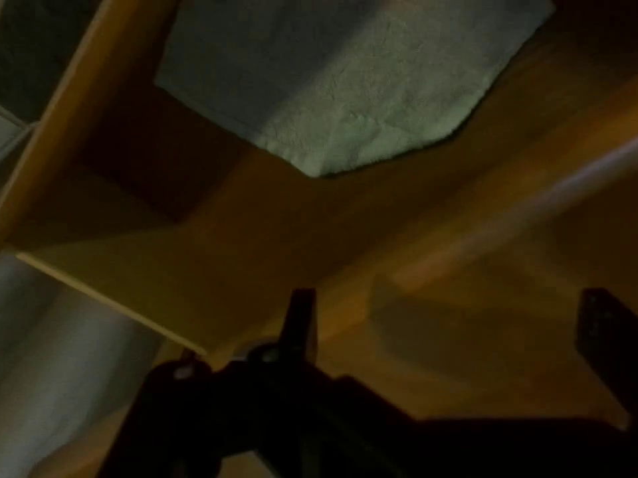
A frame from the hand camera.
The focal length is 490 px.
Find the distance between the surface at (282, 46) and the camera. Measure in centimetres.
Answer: Looks like 38.7 cm.
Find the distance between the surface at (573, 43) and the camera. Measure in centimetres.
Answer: Looks like 34.7 cm.
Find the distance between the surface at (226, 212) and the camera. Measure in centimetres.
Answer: Looks like 53.5 cm.
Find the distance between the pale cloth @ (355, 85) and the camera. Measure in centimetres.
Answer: Looks like 40.0 cm.
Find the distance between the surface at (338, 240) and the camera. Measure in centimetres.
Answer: Looks like 53.1 cm.
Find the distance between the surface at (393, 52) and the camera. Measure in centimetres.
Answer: Looks like 37.6 cm.
